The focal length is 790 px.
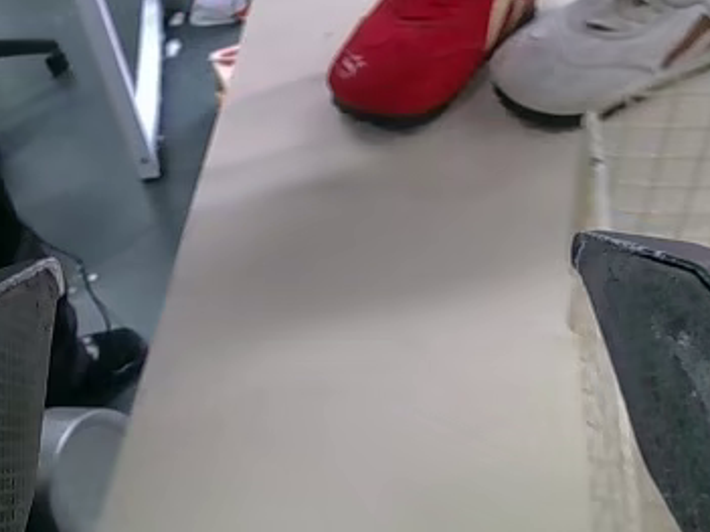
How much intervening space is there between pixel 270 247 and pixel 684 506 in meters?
0.31

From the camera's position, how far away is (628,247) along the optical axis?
0.09 metres

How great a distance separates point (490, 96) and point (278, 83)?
12.4 cm

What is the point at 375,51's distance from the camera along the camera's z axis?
1.384 feet

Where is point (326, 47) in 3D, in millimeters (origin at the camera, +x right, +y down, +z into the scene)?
(-19, -137, 495)

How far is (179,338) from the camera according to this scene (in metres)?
0.34

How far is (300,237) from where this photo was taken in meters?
0.38

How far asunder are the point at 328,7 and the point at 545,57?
0.554 ft

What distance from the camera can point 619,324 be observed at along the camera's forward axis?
0.313 feet

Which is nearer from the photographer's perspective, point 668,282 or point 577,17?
point 668,282

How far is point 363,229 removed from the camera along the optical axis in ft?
1.26

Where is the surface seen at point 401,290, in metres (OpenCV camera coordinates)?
(0.019, 0.010, 0.356)

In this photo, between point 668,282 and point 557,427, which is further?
point 557,427

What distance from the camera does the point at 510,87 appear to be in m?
0.43

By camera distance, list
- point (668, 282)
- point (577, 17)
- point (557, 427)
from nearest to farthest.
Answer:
point (668, 282)
point (557, 427)
point (577, 17)

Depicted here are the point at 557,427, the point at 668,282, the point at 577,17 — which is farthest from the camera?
the point at 577,17

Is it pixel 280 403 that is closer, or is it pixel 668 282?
pixel 668 282

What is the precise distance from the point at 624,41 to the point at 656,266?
1.166 feet

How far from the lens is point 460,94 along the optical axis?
0.45 m

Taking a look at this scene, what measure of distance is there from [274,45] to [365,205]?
0.532ft

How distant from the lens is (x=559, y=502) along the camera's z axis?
0.29 meters

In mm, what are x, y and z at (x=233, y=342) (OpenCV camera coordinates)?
(-53, 33, 340)

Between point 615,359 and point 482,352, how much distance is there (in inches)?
9.25
